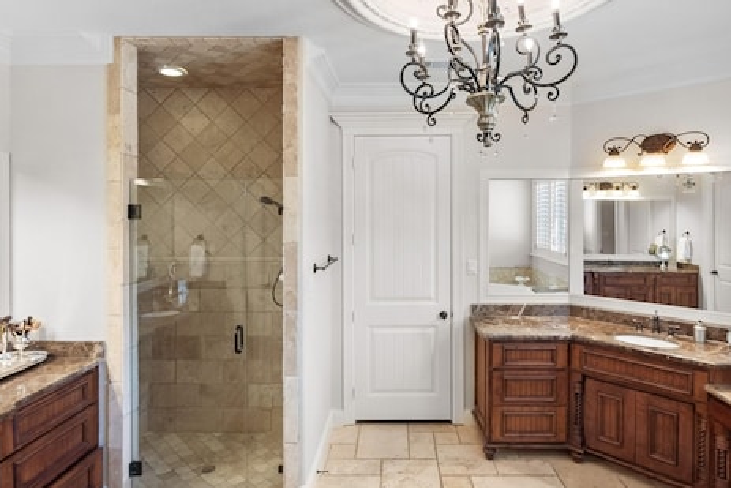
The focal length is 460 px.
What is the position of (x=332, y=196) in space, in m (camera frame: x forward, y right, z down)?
(3.50, -0.27, -0.37)

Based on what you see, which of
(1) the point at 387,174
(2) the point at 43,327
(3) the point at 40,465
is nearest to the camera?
(3) the point at 40,465

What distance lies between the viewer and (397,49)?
8.77 ft

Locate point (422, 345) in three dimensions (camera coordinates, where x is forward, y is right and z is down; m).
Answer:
(3.68, 0.42, 0.78)

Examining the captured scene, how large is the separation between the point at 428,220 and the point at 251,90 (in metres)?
1.67

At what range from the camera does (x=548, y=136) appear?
3585mm

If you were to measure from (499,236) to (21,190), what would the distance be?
3.21m

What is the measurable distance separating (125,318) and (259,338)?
766mm

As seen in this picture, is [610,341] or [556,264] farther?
[556,264]

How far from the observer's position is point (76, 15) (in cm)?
205

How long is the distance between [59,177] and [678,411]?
12.0ft

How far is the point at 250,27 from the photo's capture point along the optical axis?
2255mm

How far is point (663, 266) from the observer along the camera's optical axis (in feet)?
10.9

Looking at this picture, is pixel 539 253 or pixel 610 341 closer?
pixel 610 341

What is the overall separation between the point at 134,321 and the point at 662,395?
3.03 m

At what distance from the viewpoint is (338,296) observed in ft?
11.8

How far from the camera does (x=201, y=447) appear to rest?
2.94 m

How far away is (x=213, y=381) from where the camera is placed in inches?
112

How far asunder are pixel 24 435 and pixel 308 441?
4.68ft

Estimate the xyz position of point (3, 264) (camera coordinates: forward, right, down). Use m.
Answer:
(2.30, -1.98, 0.11)

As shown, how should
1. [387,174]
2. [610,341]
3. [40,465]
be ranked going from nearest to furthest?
[40,465] → [610,341] → [387,174]

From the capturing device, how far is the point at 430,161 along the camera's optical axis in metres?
3.60

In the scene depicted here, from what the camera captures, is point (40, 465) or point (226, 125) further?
point (226, 125)
